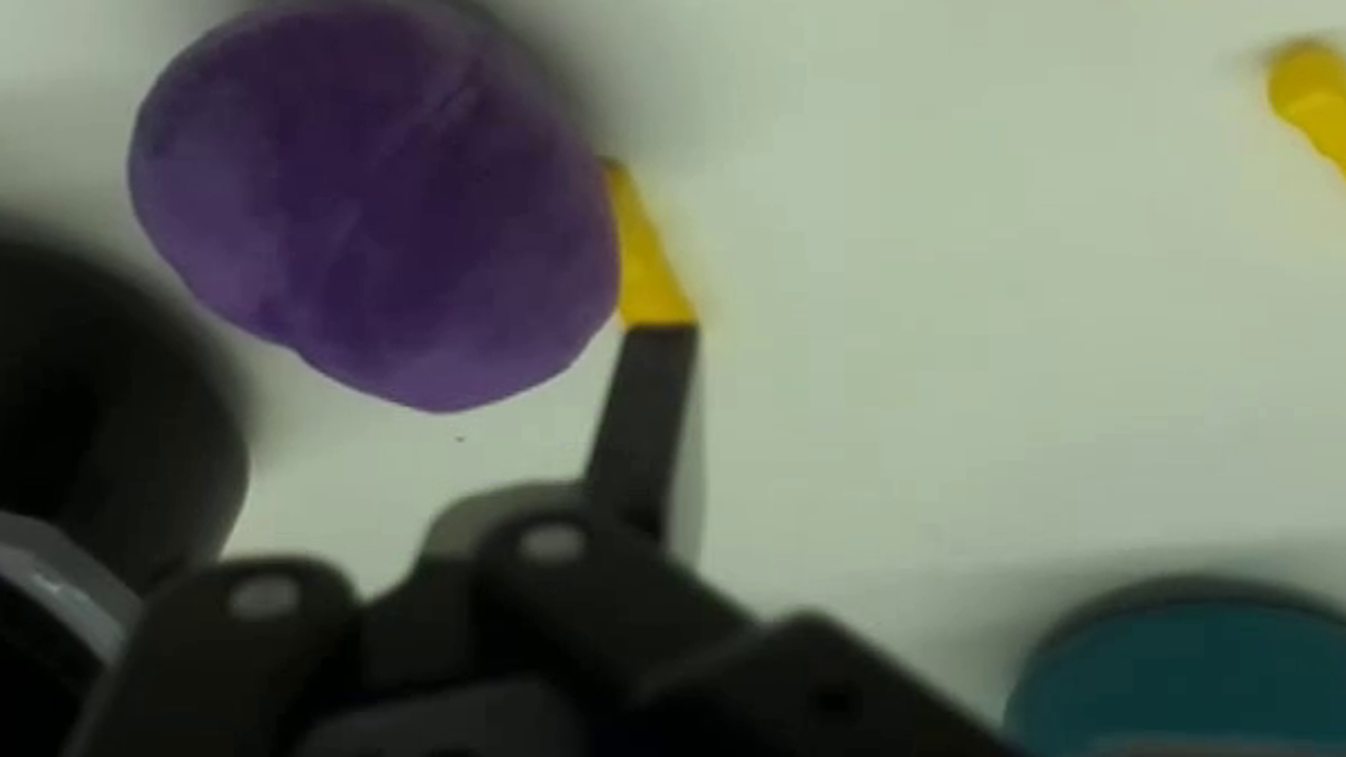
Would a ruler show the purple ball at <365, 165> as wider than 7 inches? No
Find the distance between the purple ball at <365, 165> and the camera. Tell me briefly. Measured from the camera, the purple ball at <365, 165> is 10.5 inches away.
